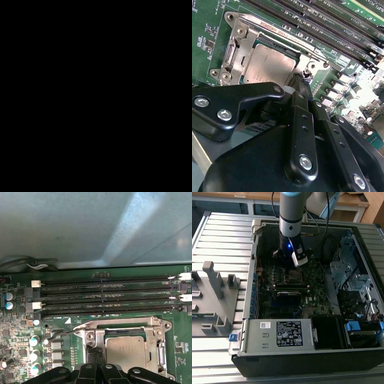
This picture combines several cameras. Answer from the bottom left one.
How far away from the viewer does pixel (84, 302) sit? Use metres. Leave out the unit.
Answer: 0.163
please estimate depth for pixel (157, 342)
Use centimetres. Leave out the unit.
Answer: 16.5
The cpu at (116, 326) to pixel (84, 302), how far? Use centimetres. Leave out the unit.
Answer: 4.1
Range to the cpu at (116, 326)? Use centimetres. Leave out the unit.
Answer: 16.4
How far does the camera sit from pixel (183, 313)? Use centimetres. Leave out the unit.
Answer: 17.2
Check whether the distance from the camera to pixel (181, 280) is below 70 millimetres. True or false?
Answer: false
